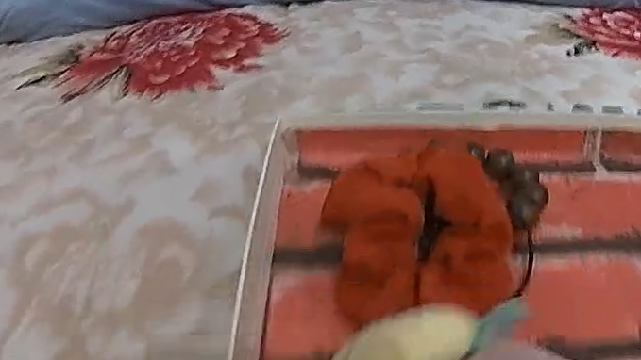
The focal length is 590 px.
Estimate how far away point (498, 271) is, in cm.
23.8
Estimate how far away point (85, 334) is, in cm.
25.1
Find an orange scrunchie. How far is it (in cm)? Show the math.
Location: (374, 204)
Edge pixels: (343, 251), (509, 219)
Size in the image = sqrt((509 - 343)^2 + (251 - 219)^2) = 169 px
Actual size: about 7.6 cm
Depth = focal length * actual size / size in the image = 590 * 7.6 / 169 = 26.5 cm
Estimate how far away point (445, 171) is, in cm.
26.1
